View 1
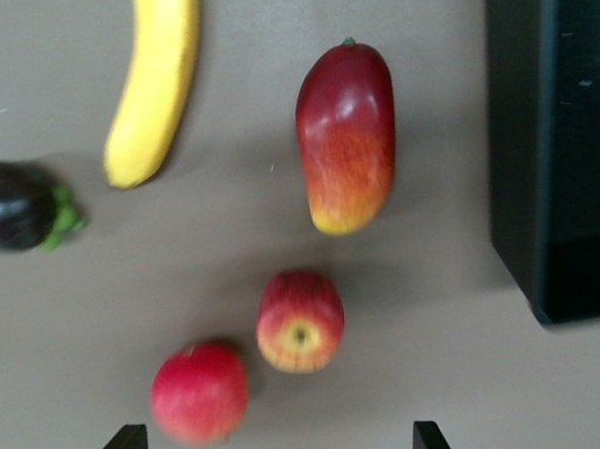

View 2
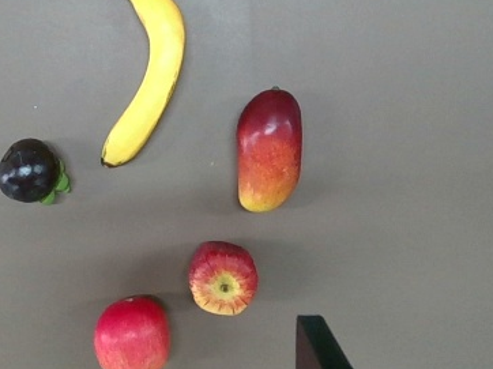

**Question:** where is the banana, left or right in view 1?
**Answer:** left

